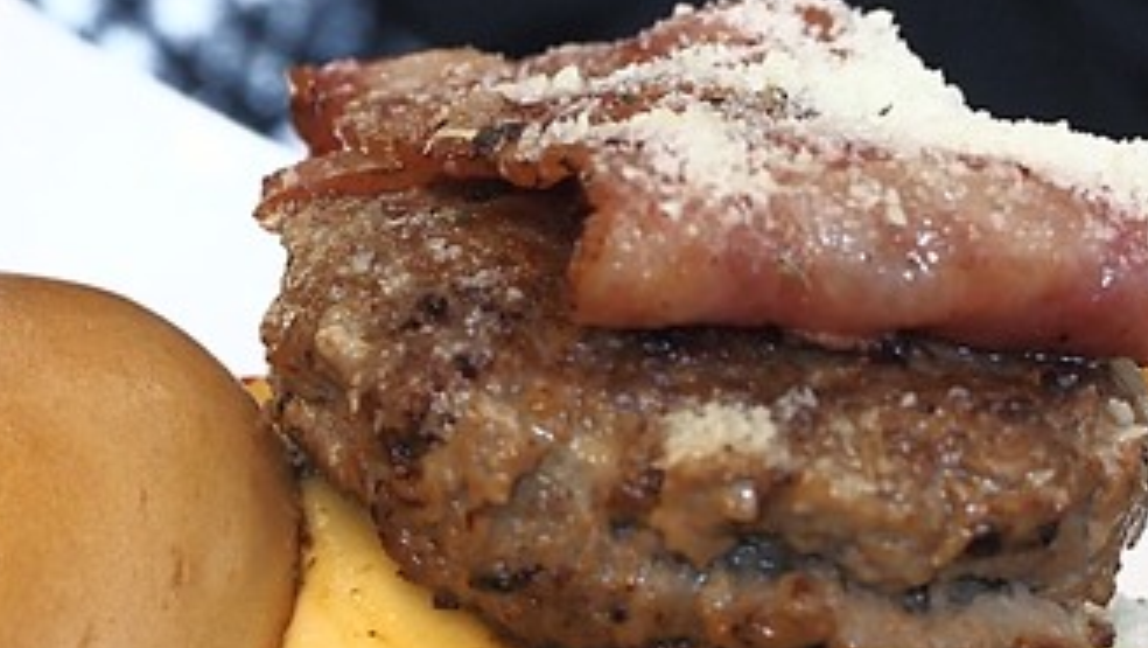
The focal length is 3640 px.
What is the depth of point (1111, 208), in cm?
30.3
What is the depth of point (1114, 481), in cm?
30.3
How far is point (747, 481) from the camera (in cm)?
29.6
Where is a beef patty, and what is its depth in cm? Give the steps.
Location: (694, 460)
Opposite edges: (267, 348), (1107, 572)
Size in pixels = √((1107 - 267)² + (572 - 348)²) = 869 px
Physical size ≈ 7.3 cm
Depth = focal length · physical size / size in pixels = 3640 · 7.3 / 869 = 30.6 cm
